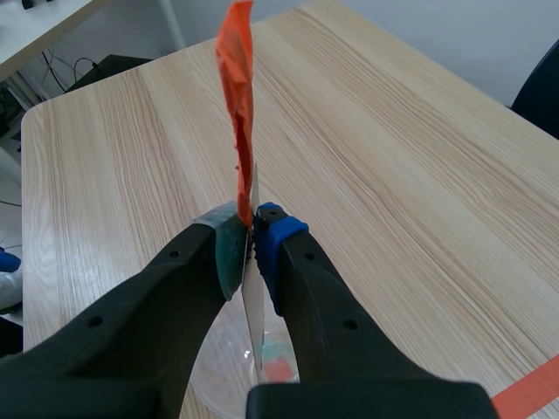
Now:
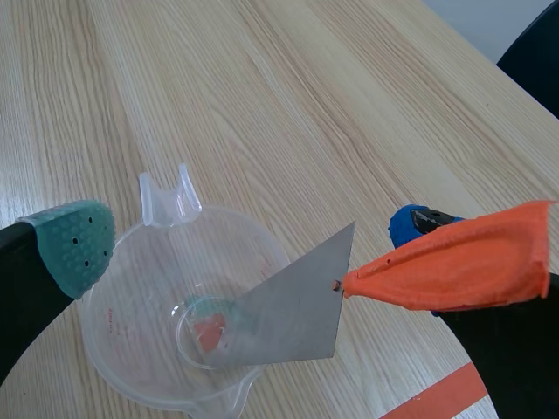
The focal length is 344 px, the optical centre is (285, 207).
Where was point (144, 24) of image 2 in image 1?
[200, 119]
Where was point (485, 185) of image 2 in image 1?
[506, 222]
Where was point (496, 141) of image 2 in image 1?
[514, 180]
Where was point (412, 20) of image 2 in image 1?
[424, 78]
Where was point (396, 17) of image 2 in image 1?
[409, 78]
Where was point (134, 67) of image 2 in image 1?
[195, 157]
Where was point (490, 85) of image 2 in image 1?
[503, 128]
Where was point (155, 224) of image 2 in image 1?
hidden
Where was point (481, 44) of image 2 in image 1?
[504, 75]
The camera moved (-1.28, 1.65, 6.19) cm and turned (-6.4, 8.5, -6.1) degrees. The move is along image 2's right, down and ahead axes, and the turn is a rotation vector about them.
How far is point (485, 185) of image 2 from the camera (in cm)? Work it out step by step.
Match in image 1: (506, 222)
Lens distortion: small
Corrected for the turn = (506, 222) rotated by (6.4, -8.5, 6.1) degrees = (439, 203)
Shift in x = 439 - 485 = -46 px
Pixels from centre = 439 - 285 = 154 px
Depth = (focal length * move right - pixels from centre * move ahead) / shift = (344 * (-1.28) - 154 * 6.19) / (-46) = (-440.32 - 953.26) / (-46) = -1393.58 / (-46) = 30.3 cm
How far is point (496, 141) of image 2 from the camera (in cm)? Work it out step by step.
Match in image 1: (514, 180)
Lens distortion: small
Corrected for the turn = (514, 180) rotated by (6.4, -8.5, 6.1) degrees = (452, 165)
Shift in x = 452 - 496 = -44 px
Pixels from centre = 452 - 285 = 167 px
Depth = (focal length * move right - pixels from centre * move ahead) / shift = (344 * (-1.28) - 167 * 6.19) / (-44) = (-440.32 - 1033.73) / (-44) = -1474.05 / (-44) = 33.5 cm
